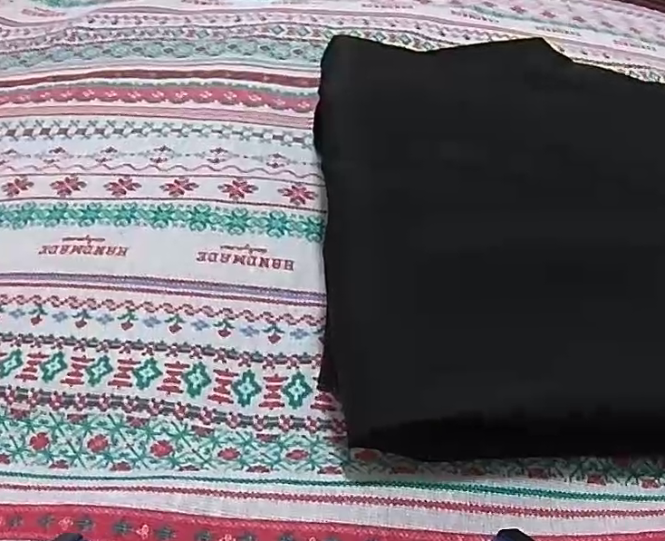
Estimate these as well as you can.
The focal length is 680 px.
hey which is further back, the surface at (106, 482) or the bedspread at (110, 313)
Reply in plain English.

As for the surface at (106, 482) and the bedspread at (110, 313), the farther away is the bedspread at (110, 313).

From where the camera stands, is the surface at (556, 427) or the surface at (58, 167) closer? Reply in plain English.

Of the surface at (58, 167) and the surface at (556, 427), the one nearer the lens is the surface at (556, 427).

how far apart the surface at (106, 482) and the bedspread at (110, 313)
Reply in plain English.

A string stretched from the surface at (106, 482) to the bedspread at (110, 313) would measure 7.6cm.

